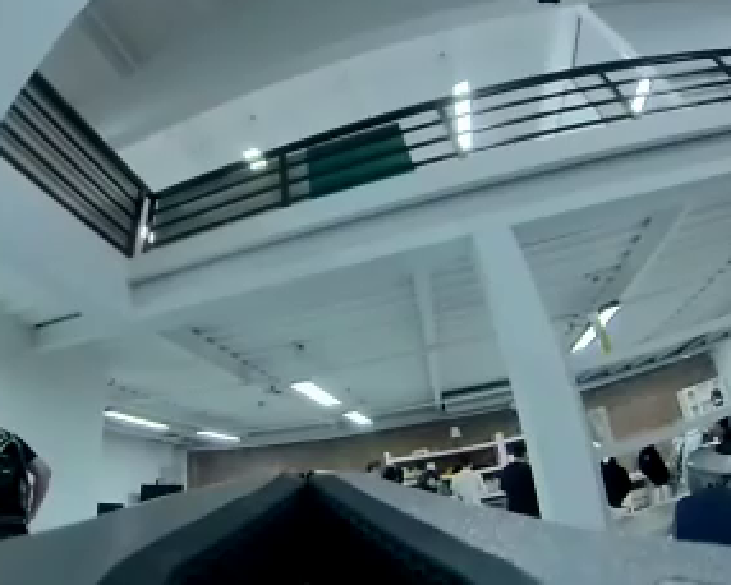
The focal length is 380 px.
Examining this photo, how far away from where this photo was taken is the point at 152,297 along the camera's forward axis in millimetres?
2420

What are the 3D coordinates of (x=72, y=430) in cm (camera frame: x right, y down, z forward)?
(-272.2, 136.2, 293.6)

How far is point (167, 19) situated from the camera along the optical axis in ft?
10.885

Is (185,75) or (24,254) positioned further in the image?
(185,75)

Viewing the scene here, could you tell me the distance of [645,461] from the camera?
2099 millimetres

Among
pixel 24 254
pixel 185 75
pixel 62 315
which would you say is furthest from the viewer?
pixel 185 75

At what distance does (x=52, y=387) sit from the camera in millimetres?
2797

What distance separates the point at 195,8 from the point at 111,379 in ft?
14.829

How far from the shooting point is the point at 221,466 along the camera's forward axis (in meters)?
7.068

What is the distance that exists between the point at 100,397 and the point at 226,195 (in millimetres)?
2558

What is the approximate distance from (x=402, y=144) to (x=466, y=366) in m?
3.512

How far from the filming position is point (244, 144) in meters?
5.768

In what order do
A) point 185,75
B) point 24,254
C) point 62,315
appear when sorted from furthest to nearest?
1. point 185,75
2. point 62,315
3. point 24,254

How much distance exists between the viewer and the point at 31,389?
2.569 meters

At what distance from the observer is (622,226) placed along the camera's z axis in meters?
2.724

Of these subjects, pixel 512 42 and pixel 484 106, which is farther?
pixel 512 42

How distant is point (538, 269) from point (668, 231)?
1035 millimetres

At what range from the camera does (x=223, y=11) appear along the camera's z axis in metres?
3.418

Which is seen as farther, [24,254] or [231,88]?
[231,88]

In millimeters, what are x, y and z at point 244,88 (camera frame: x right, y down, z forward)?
(-1210, -2116, 3523)

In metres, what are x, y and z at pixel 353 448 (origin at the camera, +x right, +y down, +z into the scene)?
(-0.171, 2.892, 6.917)

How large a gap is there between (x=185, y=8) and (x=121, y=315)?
11.150ft

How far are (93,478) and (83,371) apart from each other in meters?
1.092
